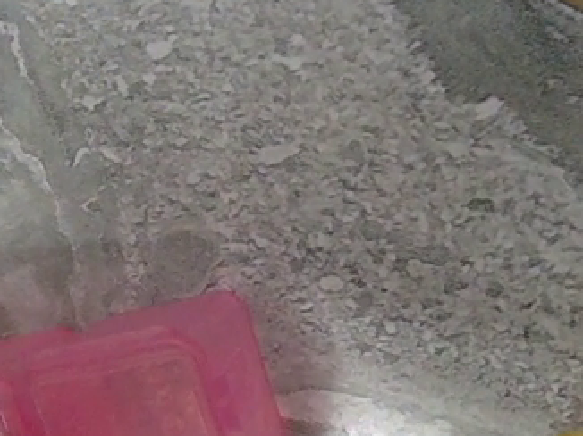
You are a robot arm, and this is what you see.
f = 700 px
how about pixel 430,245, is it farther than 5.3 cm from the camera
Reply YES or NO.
YES

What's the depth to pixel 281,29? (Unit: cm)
9.7 cm

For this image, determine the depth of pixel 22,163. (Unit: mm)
110 mm

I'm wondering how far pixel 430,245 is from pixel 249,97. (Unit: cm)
3.3 cm

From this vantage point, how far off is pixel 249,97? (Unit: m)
0.100 m

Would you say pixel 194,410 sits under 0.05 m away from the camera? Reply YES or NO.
NO

